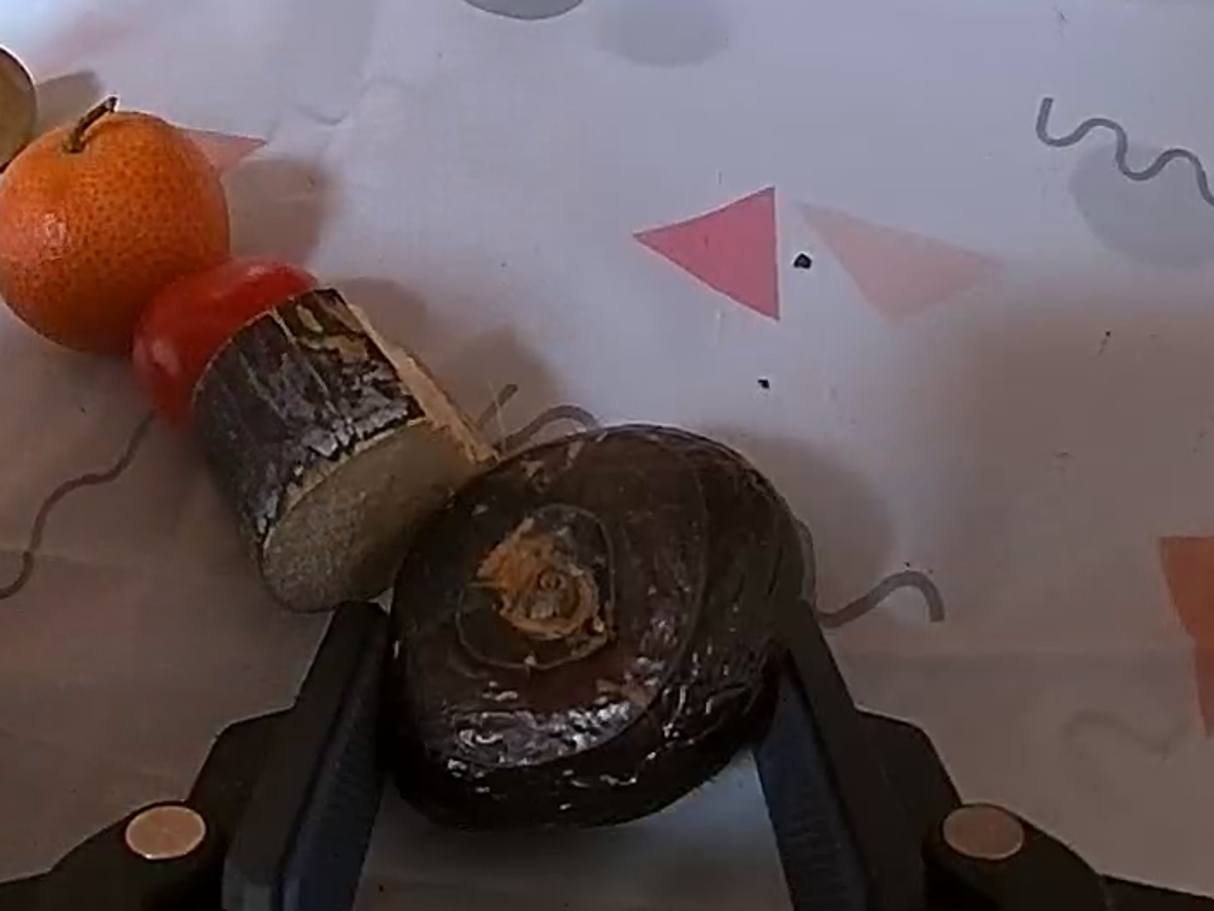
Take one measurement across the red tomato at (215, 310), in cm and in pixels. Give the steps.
True size ~ 2.4 cm
Edge pixels: (145, 386), (264, 259)
Apparent size = sqrt((264 - 145)**2 + (386 - 259)**2) = 174 px
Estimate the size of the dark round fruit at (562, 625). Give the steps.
True size ~ 4.0 cm
Edge pixels: (393, 625), (780, 625)
Apparent size = 780 - 393 = 387 px
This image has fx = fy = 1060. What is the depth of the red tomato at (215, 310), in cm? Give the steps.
Depth = focal length * true size / apparent size = 1060 * 2.4 / 174 = 14.6 cm
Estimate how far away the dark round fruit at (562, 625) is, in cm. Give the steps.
Depth = focal length * true size / apparent size = 1060 * 4.0 / 387 = 11.0 cm
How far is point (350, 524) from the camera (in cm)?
11.4
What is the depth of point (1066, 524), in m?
0.130
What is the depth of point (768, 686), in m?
0.101
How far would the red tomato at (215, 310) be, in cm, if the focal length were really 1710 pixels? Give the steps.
Depth = focal length * true size / apparent size = 1710 * 2.4 / 174 = 23.6 cm
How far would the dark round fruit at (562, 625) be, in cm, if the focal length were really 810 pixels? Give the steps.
Depth = focal length * true size / apparent size = 810 * 4.0 / 387 = 8.4 cm
